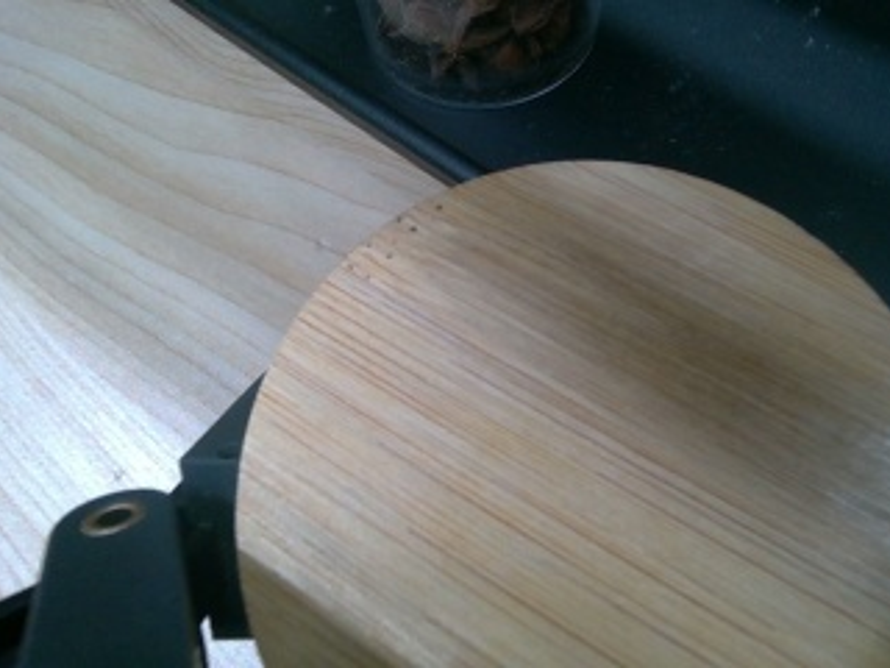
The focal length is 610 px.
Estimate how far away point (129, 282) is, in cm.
16.2
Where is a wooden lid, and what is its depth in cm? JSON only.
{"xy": [607, 460], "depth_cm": 5.2}
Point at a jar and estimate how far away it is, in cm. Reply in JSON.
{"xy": [474, 51], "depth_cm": 14.5}
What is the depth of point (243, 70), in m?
0.186
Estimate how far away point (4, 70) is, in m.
0.191
